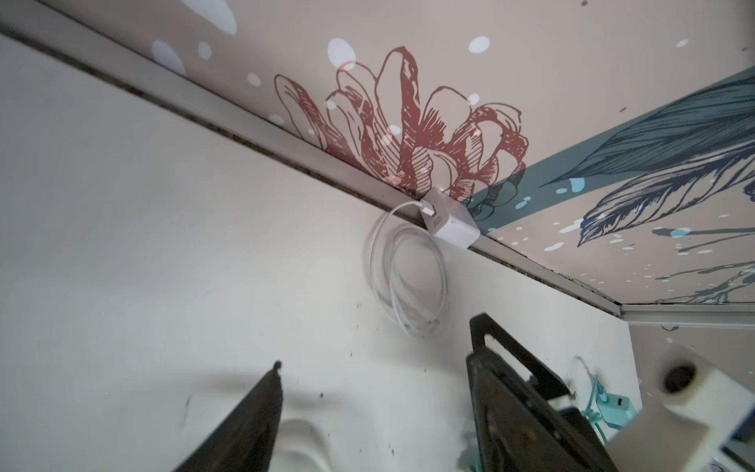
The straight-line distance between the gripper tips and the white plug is 18.9 centimetres.
